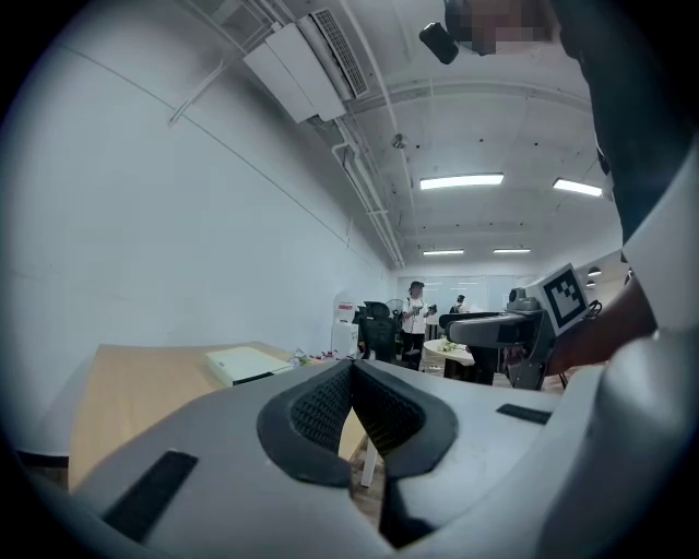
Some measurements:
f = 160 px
Tell me if the spot at pixel (310, 212) is nearer to the camera than 4 feet. Answer yes or no.
Answer: No
Q: distance between the spot at pixel (285, 330) and the spot at pixel (304, 310), in feet? Answer in a sentence.
Answer: From the spot at pixel (285, 330) to the spot at pixel (304, 310) it is 1.0 feet.
Please determine how far apart the spot at pixel (310, 212) and the spot at pixel (275, 262) are. (in feet) Answer in a sentence.
Answer: The spot at pixel (310, 212) and the spot at pixel (275, 262) sit about 2.7 feet from each other.
The spot at pixel (304, 310): less than 3.8 feet from camera? Answer yes or no.
Answer: No
Which has the larger distance to the camera, the spot at pixel (344, 334) or the spot at pixel (285, 330)? Answer in a sentence.
Answer: Between the spot at pixel (285, 330) and the spot at pixel (344, 334), the one that lies farther from the camera is the spot at pixel (344, 334).
